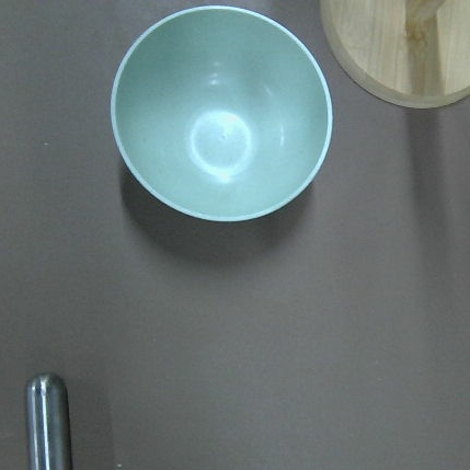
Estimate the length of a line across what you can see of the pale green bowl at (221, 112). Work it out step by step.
True size ≈ 13.2 cm
Edge pixels: (112, 113), (331, 113)
Size in pixels = 331 − 112 = 219 px
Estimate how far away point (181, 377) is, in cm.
34.9
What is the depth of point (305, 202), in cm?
36.8
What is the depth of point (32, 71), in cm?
34.7
